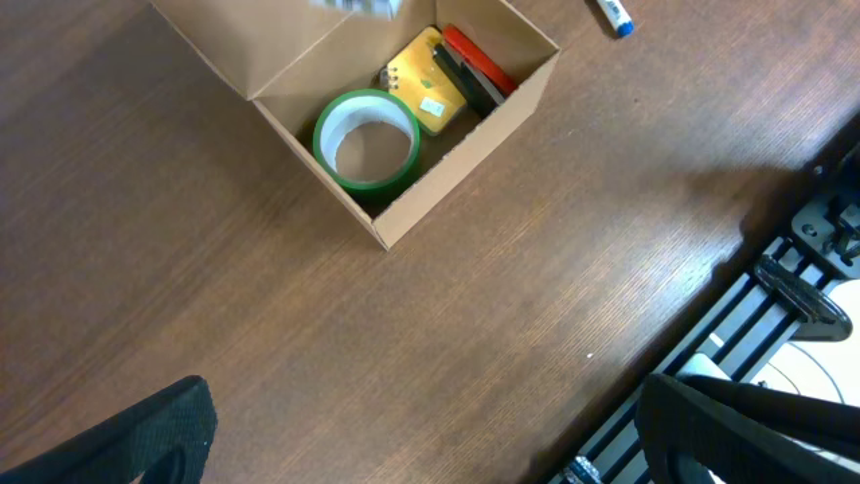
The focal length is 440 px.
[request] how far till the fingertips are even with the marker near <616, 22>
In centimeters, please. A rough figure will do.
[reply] 40 centimeters
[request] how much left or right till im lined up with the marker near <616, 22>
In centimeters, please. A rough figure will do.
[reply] Right: 18 centimeters
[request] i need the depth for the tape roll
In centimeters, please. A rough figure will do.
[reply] 38 centimeters
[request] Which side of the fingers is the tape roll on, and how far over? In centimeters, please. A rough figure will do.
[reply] Left: 6 centimeters
